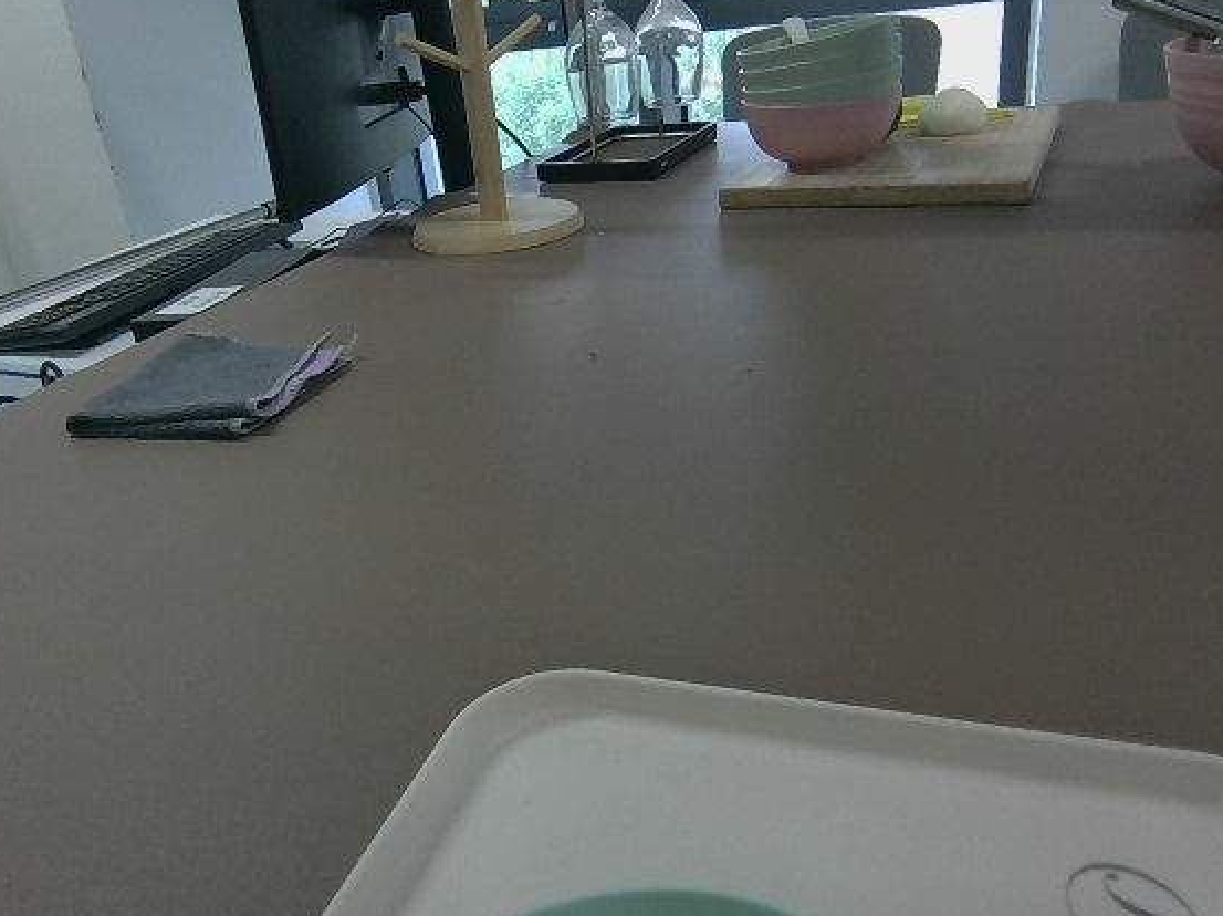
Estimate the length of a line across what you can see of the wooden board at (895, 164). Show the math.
Physical span ≈ 23.7 cm
Endpoints: (744, 177), (1046, 153)
Apparent span = √((1046 − 744)² + (177 − 153)²) = 303 px
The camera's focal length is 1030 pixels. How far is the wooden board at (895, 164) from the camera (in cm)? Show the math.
Depth = focal length × physical span ÷ apparent span = 1030 × 23.7 ÷ 303 = 80.6 cm
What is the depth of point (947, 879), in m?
0.23
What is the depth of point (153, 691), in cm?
34.5
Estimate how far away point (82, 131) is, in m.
2.14
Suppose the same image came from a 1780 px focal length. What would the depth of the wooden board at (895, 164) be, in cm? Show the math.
Depth = focal length × physical span ÷ apparent span = 1780 × 23.7 ÷ 303 = 139.2 cm
